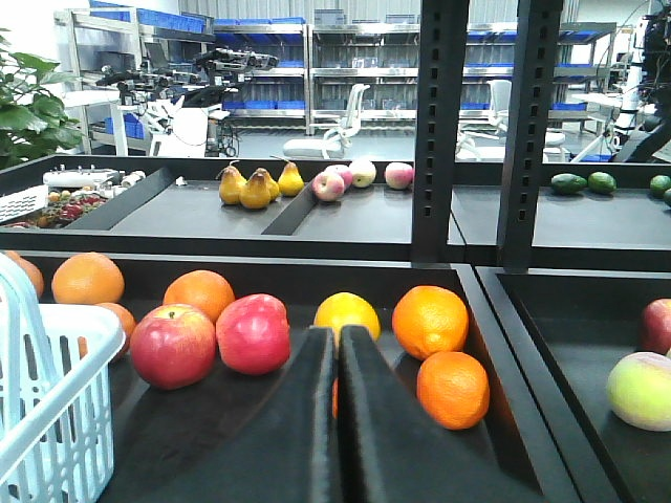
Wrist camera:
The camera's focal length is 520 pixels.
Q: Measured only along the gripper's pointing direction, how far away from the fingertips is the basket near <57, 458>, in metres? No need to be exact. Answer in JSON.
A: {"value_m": 0.18}
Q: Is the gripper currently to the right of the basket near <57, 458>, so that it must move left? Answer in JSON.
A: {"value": true}
